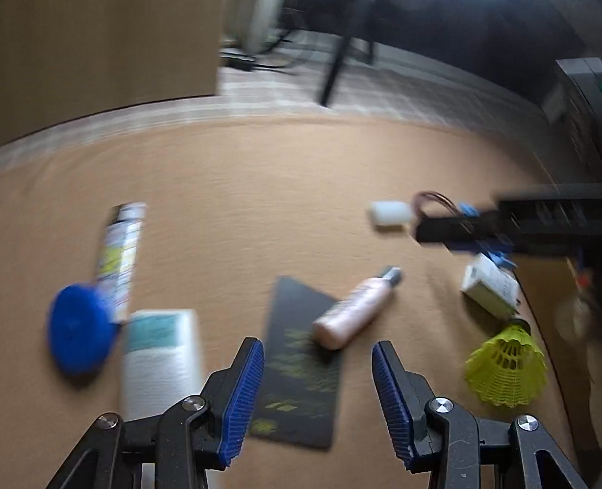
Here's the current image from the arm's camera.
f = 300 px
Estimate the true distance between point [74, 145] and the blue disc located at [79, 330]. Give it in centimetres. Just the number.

18.4

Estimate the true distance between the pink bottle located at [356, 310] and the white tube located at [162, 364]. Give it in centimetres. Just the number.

11.1

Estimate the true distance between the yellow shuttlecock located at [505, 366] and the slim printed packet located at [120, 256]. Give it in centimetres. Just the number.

28.9

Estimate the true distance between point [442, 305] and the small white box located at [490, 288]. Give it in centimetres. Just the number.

4.3

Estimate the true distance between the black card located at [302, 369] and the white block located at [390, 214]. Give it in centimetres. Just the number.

13.8

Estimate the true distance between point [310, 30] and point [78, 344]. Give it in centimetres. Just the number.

47.5

